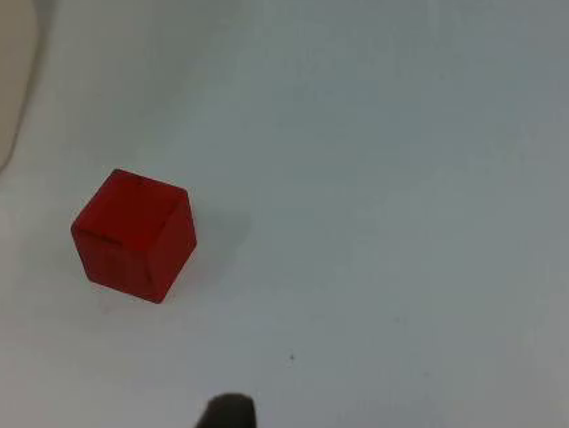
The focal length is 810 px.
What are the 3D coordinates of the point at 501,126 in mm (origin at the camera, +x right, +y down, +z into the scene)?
(142, -57, 532)

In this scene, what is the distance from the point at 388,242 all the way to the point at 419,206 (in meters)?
0.034

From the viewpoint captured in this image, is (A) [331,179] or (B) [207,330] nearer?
(B) [207,330]

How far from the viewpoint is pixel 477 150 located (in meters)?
0.519

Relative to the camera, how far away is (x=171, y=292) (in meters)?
0.453

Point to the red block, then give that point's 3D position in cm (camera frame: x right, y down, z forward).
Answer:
[135,234], at (-7.8, 1.0, 42.3)

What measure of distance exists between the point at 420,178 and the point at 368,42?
0.467 feet

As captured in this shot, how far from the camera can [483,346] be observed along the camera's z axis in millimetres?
421

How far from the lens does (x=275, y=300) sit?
44.6 cm

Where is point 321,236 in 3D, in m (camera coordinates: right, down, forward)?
(0.022, 0.013, 0.475)

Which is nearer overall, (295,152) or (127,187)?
(127,187)

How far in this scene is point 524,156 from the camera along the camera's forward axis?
1.682 ft

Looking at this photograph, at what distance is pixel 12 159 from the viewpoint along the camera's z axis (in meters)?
0.531

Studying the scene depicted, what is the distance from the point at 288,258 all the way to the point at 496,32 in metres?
0.258

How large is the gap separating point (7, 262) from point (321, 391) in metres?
0.201

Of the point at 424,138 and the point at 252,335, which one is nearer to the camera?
the point at 252,335

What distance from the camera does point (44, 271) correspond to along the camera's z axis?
1.538 ft

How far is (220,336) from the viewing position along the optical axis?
433mm
